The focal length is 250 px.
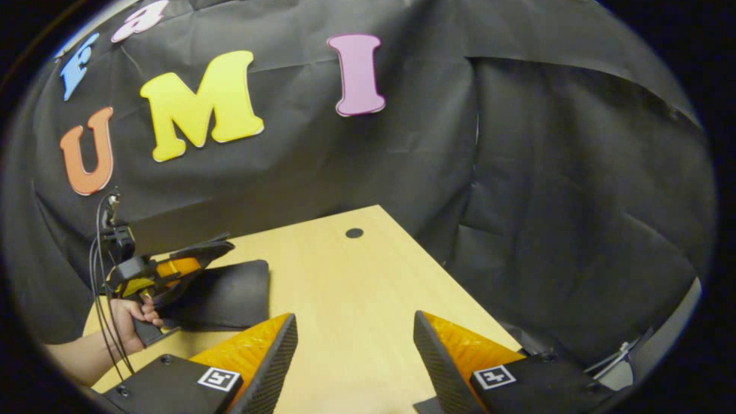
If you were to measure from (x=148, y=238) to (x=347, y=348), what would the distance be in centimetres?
77.4

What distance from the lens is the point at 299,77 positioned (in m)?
0.58

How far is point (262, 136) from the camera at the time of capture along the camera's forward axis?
24.03 inches

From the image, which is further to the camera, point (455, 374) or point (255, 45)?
point (255, 45)

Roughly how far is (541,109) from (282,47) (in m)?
0.82

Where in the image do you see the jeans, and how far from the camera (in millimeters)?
(228,295), 441 millimeters

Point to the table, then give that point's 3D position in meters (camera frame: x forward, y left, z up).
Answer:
(338, 318), at (0.430, 0.057, -0.250)

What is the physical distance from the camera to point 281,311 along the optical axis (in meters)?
0.45

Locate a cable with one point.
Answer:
(96,297)

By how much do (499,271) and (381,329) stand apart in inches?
28.94

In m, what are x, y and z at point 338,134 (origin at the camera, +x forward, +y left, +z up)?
(0.703, 0.086, 0.251)

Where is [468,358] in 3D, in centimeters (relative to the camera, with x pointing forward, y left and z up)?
(8.2, -4.7, -7.6)

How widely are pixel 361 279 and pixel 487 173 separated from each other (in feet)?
2.10

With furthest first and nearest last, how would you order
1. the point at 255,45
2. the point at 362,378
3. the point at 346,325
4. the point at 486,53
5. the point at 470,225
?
the point at 470,225 > the point at 486,53 > the point at 255,45 > the point at 346,325 > the point at 362,378

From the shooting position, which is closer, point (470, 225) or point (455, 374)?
point (455, 374)

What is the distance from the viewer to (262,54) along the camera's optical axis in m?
0.51

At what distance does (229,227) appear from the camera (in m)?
0.70

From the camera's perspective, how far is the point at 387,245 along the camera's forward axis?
0.65 meters

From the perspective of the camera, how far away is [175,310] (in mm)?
376

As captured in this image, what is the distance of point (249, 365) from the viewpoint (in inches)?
2.93
